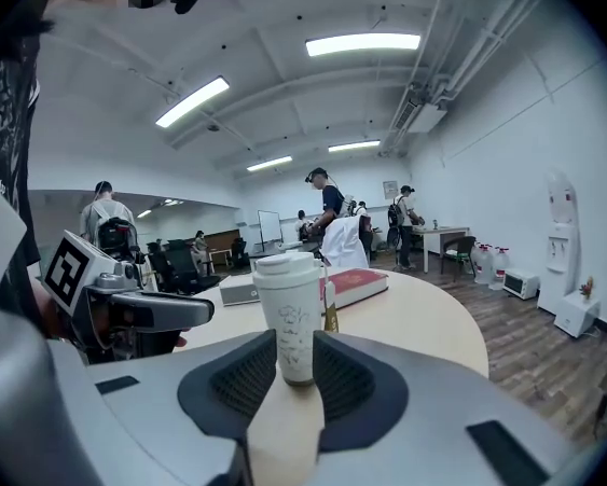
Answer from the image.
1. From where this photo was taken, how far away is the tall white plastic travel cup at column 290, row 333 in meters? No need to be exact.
0.2 meters
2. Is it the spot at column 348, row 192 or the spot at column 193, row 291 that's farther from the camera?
the spot at column 348, row 192
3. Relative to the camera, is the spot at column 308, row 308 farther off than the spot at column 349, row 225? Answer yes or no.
no
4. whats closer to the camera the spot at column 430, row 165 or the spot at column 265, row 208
the spot at column 430, row 165
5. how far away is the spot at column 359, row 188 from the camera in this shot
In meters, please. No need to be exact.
4.9 meters
